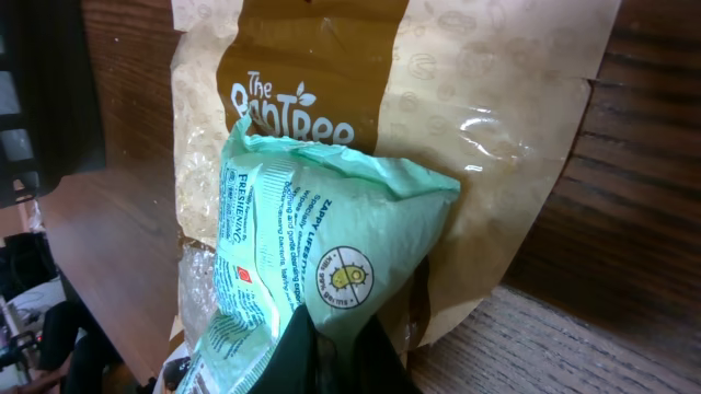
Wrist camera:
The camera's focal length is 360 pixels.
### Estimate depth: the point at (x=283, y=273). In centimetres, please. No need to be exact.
9

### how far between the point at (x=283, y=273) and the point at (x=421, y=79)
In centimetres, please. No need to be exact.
6

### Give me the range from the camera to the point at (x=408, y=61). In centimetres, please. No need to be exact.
9

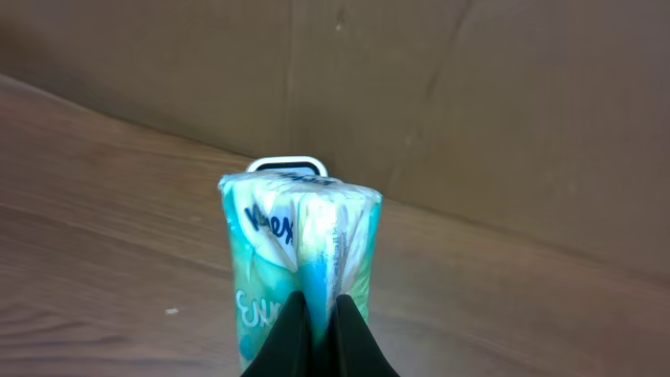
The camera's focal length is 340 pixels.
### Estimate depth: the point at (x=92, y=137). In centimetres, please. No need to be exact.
47

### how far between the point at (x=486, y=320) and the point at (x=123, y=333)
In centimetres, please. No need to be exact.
39

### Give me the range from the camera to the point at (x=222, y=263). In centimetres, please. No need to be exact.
39

